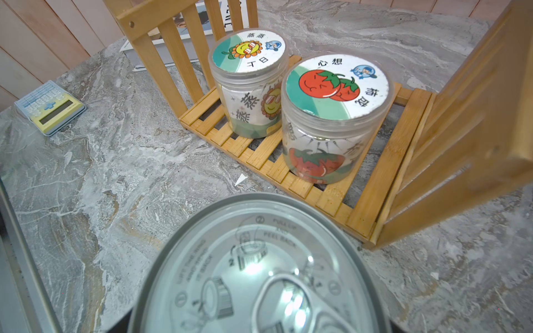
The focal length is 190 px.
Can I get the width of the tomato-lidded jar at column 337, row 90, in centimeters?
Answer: Around 8.0 centimeters
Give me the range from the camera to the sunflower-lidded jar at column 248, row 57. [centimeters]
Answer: Around 18.2 centimeters
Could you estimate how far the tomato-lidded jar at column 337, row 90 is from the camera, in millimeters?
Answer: Around 143 millimeters
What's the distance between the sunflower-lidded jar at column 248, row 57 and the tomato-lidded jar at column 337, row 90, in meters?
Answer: Around 0.091 meters
